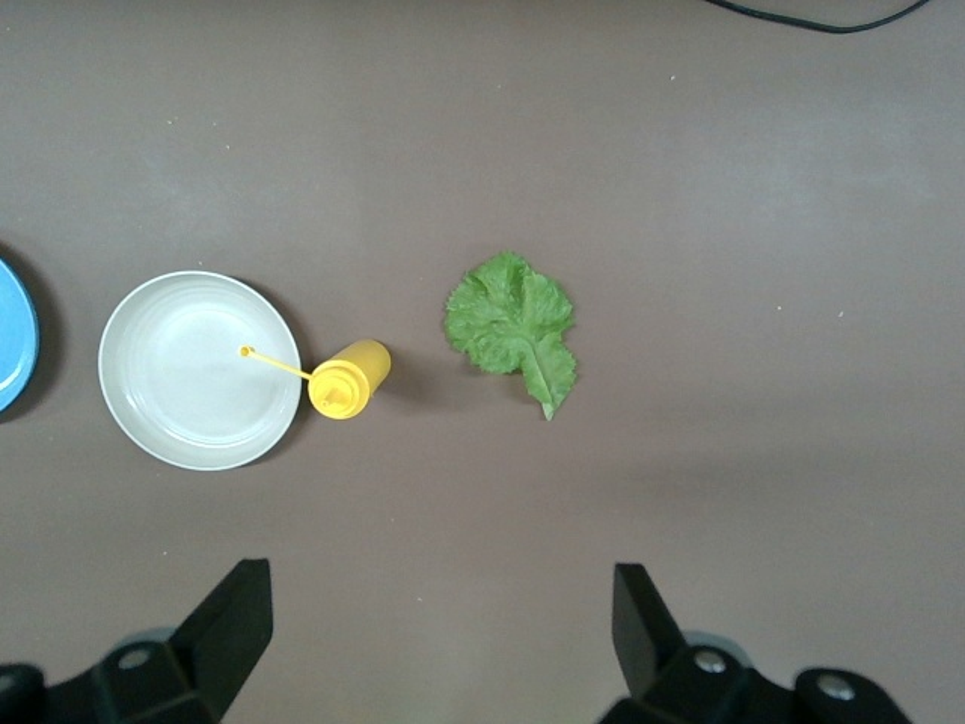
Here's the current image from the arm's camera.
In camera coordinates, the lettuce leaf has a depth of 22.4 inches.
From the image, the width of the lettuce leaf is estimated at 5.5 inches.
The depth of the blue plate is 22.3 inches.
